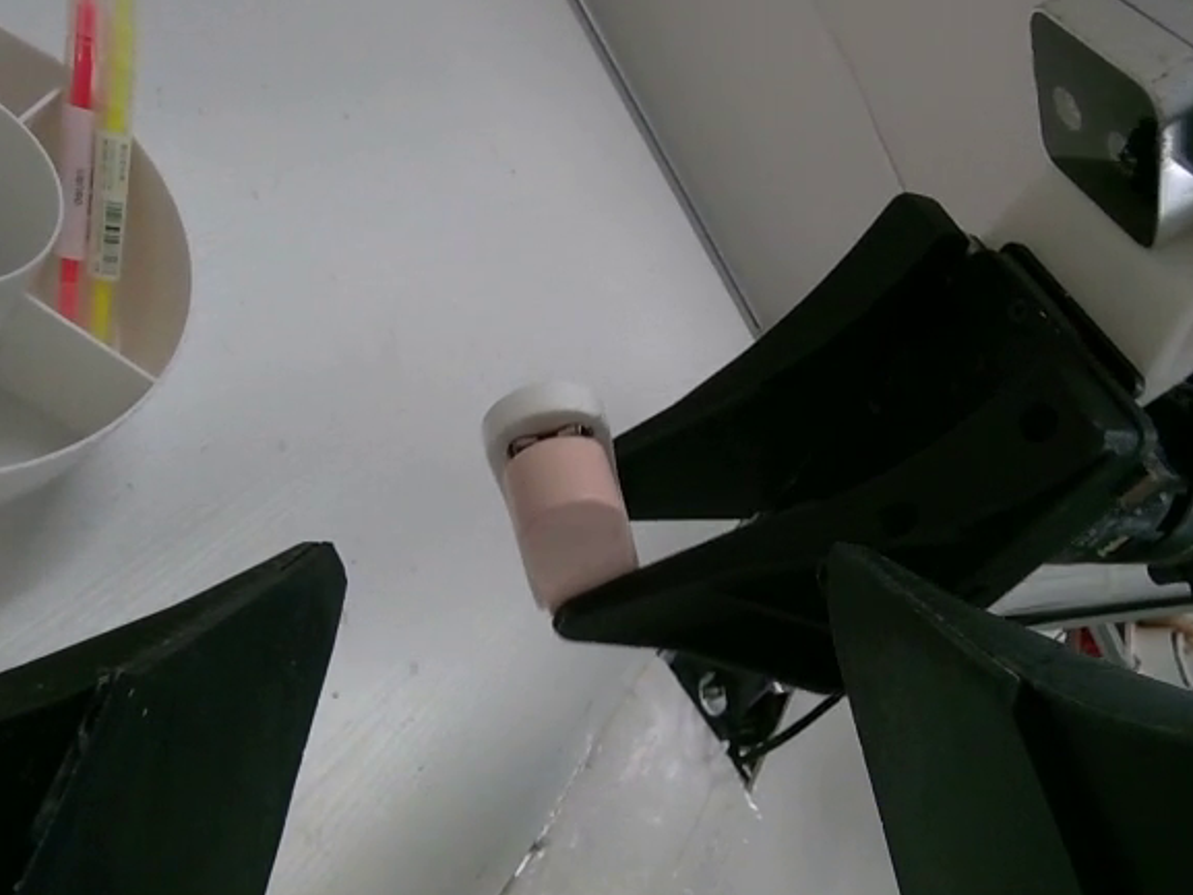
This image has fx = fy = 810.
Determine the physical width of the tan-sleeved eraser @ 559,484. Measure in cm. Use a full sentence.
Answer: A grasp on the tan-sleeved eraser @ 559,484 requires a jaw opening of about 2.3 cm.
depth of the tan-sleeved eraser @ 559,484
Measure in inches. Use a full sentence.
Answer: The camera is separated from the tan-sleeved eraser @ 559,484 by 6.7 in.
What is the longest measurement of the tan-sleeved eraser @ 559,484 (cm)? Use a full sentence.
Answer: Taking its longest dimension, the tan-sleeved eraser @ 559,484 measures about 3.5 cm.
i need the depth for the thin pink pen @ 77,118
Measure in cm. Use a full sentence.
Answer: The distance from the camera to the thin pink pen @ 77,118 is 25.4 cm.
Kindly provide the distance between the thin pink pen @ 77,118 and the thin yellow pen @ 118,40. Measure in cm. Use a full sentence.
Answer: The distance separating the thin pink pen @ 77,118 and the thin yellow pen @ 118,40 is roughly 2.8 cm.
